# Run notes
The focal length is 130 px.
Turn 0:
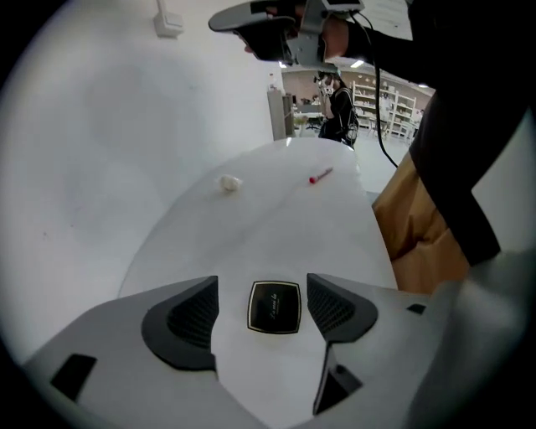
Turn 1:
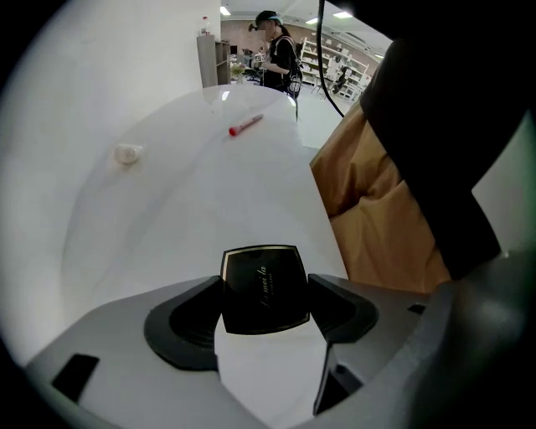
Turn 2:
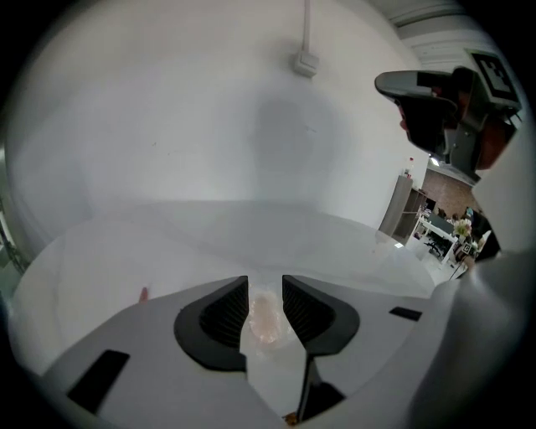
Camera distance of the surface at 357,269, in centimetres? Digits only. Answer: 22.2
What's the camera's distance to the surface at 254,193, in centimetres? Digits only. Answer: 51.2
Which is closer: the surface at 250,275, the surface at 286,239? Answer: surface at 250,275
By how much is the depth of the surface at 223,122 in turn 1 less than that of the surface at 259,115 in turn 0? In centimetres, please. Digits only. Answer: 59.0
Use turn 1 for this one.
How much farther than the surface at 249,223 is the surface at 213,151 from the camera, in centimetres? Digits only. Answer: 4.5
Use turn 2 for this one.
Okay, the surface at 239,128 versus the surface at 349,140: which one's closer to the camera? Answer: surface at 239,128
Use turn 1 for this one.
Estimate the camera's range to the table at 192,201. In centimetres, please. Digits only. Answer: 16.9
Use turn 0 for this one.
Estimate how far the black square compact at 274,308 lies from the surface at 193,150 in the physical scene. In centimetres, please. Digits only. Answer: 51.2
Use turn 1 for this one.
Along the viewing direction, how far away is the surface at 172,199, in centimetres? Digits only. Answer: 16.6
